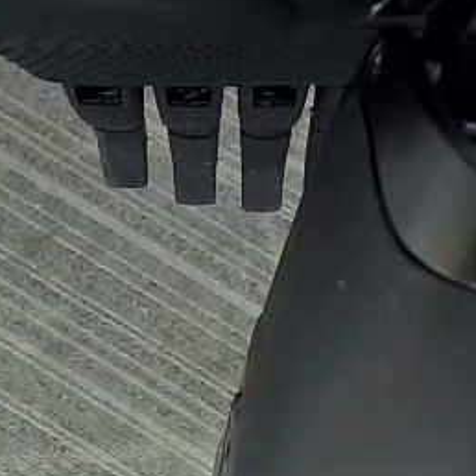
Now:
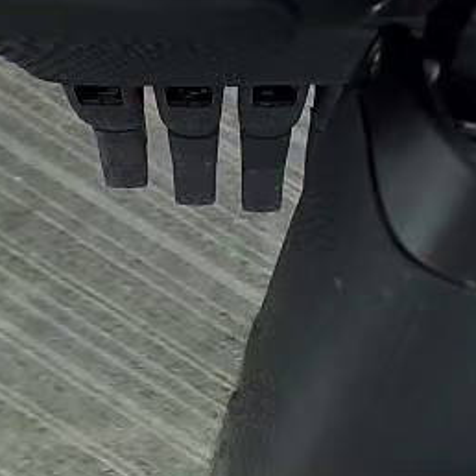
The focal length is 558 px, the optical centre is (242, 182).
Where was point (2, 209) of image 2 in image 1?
[23, 235]
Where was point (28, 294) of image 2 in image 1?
[49, 317]
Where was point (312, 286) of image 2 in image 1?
on the gripper
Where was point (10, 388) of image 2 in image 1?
[32, 408]
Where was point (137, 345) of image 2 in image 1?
[153, 365]
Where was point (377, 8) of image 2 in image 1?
on the gripper
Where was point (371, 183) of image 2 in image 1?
on the gripper
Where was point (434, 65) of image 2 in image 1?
on the gripper
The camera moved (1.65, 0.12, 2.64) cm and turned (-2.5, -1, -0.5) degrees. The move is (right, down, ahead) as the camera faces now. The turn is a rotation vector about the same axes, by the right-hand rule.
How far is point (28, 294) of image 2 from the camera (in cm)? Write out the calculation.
Match in image 1: (49, 317)
Lens distortion: small
Corrected for the turn = (49, 317) rotated by (2.5, 1, 0.5) degrees = (61, 289)
Shift in x = 61 - 28 = 33 px
Pixels from centre = 61 - 242 = -181 px
Depth = (focal length * move right - pixels from centre * move ahead) / shift = (558 * 1.65 - (-181) * 2.64) / 33 = (920.7 - (-477.84)) / 33 = 1398.54 / 33 = 42.4 cm
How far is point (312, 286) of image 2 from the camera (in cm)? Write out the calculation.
Match in image 1: it moves with the camera, so can't triangulate
Depth ≈ 6.8 cm
